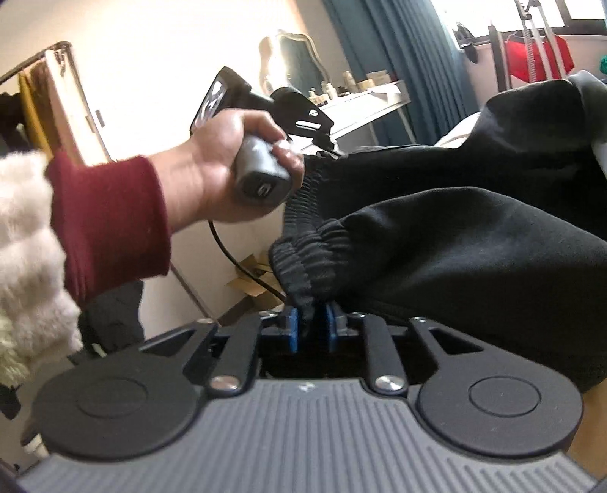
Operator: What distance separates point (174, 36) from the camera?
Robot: 1.21 m
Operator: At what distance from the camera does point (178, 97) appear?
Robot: 1.30 m
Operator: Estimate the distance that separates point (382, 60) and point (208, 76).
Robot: 1.31 m
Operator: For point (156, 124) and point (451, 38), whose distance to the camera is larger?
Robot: point (451, 38)
